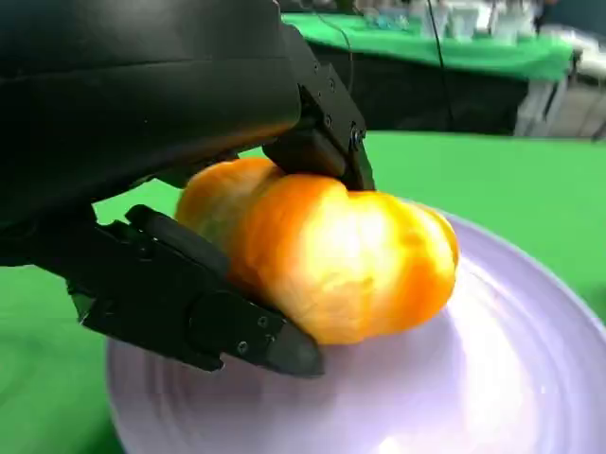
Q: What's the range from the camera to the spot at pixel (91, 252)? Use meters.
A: approximately 0.074m
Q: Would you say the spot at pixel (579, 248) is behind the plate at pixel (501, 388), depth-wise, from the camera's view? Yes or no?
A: yes
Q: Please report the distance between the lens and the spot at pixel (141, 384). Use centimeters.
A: approximately 12.8cm
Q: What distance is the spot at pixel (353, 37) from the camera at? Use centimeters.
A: approximately 74.8cm
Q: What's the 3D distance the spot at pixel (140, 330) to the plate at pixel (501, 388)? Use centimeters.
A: approximately 13.9cm
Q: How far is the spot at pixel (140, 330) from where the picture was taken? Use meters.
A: approximately 0.081m
